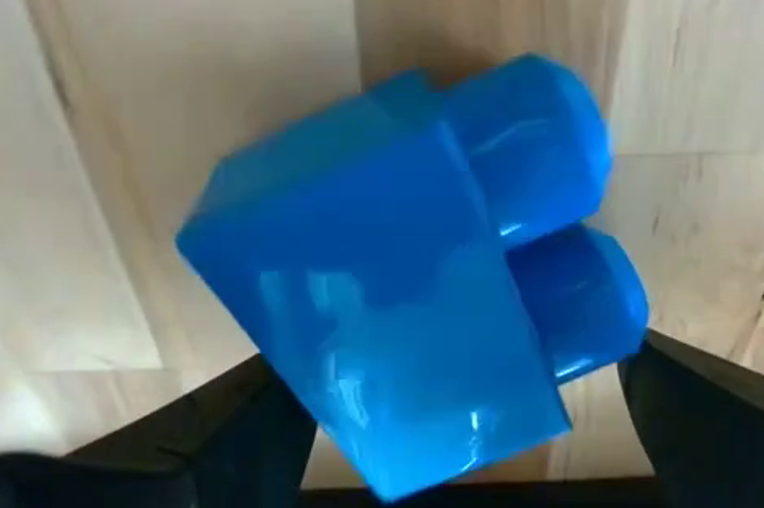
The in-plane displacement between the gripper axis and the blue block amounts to 1.2 centimeters left and 2.9 centimeters up.
